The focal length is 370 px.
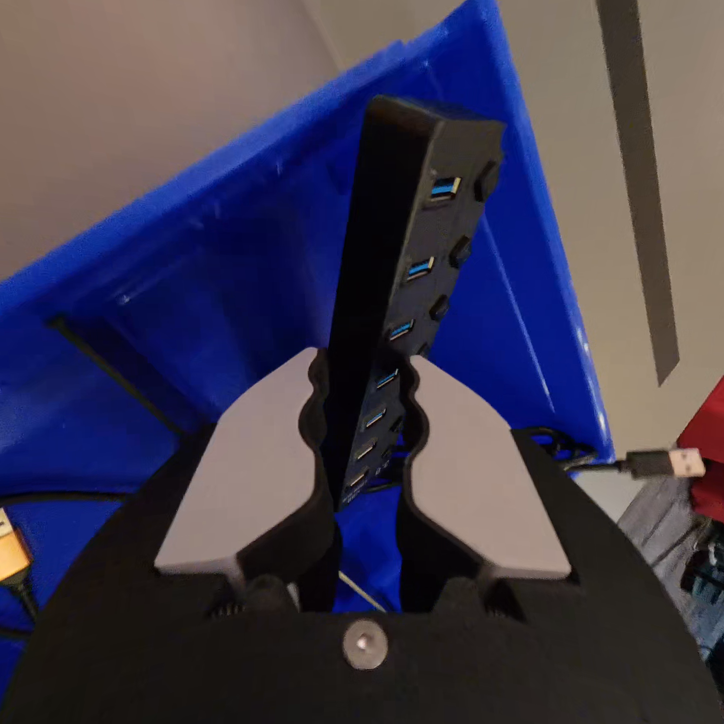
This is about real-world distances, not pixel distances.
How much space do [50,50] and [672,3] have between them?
425 millimetres

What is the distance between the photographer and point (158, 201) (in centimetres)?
8.2

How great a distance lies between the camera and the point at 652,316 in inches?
15.55

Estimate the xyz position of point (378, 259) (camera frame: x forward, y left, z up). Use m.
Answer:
(0.110, -0.005, 0.029)

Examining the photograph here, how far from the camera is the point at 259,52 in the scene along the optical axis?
178mm

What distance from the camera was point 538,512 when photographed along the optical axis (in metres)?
0.07

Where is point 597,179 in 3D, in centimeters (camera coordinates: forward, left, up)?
(31.0, -18.8, 14.3)

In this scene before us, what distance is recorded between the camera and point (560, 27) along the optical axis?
0.856ft

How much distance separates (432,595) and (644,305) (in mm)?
371

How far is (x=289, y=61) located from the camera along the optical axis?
18.5cm

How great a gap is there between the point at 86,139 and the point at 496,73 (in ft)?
0.50

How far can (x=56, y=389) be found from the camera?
15.8cm

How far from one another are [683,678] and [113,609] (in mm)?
81

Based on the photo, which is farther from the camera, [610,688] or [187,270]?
[187,270]

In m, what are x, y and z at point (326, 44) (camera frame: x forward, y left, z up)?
(0.191, 0.017, 0.151)

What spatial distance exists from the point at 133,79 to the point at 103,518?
19.1 cm

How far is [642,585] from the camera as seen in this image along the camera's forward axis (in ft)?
0.19

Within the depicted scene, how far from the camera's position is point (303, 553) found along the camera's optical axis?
0.227ft

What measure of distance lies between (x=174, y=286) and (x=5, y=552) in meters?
0.13

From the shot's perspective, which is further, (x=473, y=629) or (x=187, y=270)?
(x=187, y=270)
